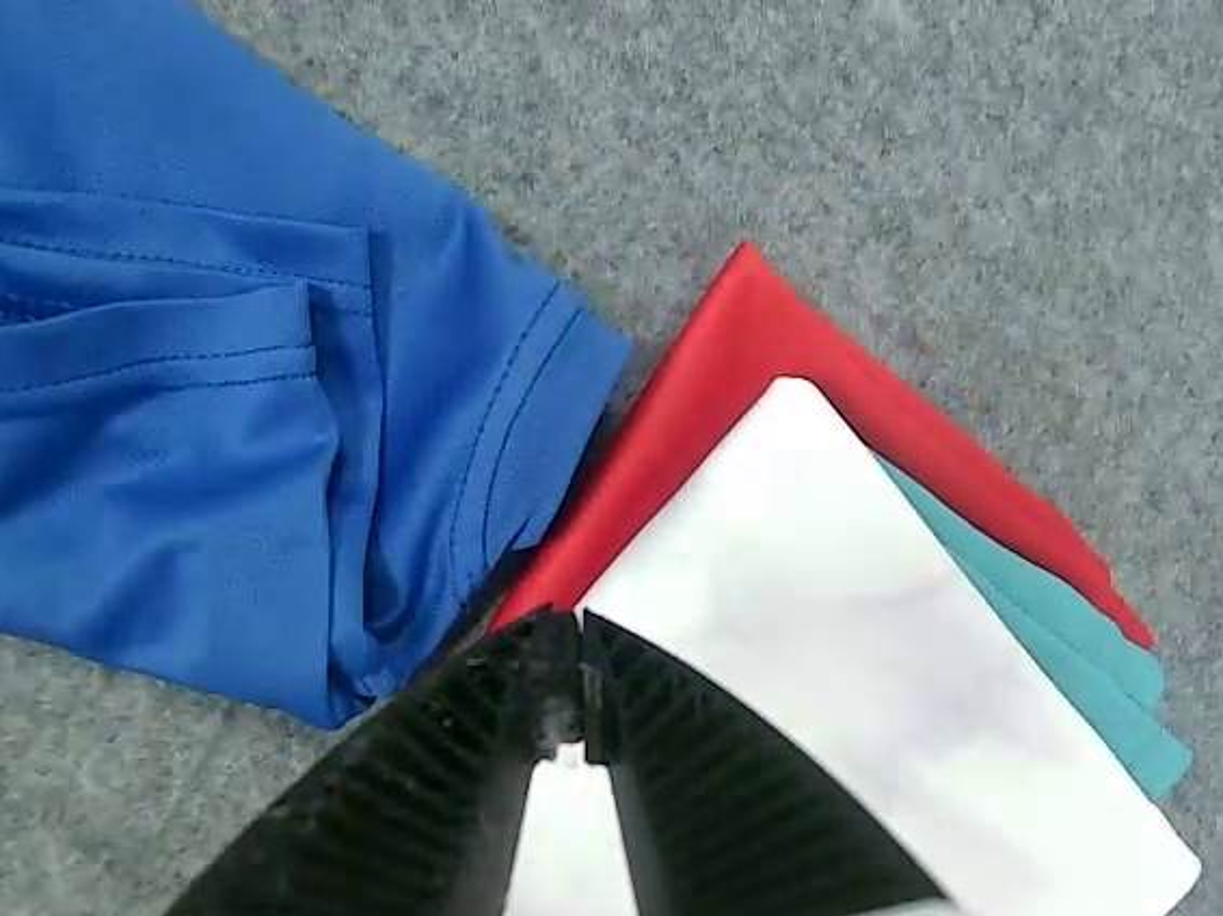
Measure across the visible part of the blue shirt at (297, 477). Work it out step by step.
Physical span: about 13.8 cm
Edge pixels: (297, 89), (297, 714)
Apparent span = 714 - 89 = 625 px
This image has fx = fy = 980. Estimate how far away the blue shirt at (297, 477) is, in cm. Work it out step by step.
Distance from the camera = focal length * physical span / apparent span = 980 * 13.8 / 625 = 21.6 cm
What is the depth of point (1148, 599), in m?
0.324
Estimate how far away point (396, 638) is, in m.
0.223
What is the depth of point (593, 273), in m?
0.247
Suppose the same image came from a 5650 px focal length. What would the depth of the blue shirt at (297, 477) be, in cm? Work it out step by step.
Distance from the camera = focal length * physical span / apparent span = 5650 * 13.8 / 625 = 124.8 cm
